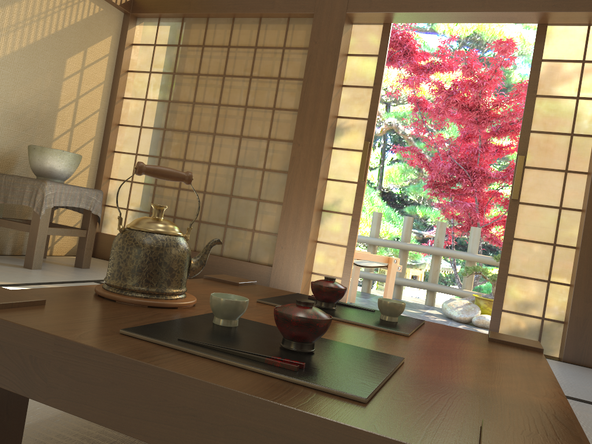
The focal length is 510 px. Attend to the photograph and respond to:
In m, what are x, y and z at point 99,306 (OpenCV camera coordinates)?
(-0.37, 0.16, 0.97)

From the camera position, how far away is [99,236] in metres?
4.63

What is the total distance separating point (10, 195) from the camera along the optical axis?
135 inches

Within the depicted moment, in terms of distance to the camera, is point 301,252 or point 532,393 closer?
point 532,393

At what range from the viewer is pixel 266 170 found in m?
4.12

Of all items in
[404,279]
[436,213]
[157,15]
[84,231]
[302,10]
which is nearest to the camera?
[84,231]

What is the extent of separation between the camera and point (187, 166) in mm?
4401

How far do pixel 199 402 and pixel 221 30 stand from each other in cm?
420

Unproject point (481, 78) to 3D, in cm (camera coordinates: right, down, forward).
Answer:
(211, -163, 581)

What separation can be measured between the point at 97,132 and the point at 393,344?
4152 mm

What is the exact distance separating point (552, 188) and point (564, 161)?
0.20 meters

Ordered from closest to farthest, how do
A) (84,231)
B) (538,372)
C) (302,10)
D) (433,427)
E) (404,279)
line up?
(433,427) → (538,372) → (84,231) → (302,10) → (404,279)

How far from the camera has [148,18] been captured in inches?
184

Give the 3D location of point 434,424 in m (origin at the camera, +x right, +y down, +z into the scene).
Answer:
(0.17, 0.25, 0.62)

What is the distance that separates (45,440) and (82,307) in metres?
0.40

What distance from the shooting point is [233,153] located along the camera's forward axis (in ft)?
13.9

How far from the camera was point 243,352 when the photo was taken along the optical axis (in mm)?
759

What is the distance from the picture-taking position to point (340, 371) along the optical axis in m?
0.77

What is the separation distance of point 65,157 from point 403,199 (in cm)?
722

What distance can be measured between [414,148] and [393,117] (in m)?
3.01

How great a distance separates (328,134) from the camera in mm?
3908

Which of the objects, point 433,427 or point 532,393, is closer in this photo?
point 433,427

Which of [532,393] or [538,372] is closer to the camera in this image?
[532,393]
